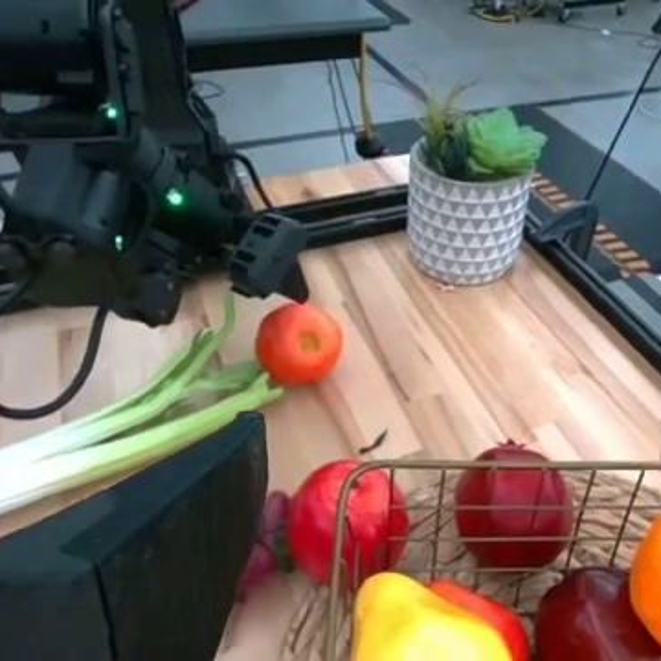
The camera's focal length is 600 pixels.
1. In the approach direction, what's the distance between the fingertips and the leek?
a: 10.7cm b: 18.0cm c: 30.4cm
c: 30.4cm
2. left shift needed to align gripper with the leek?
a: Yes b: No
a: Yes
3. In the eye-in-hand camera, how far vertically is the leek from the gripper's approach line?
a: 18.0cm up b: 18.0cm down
b: 18.0cm down
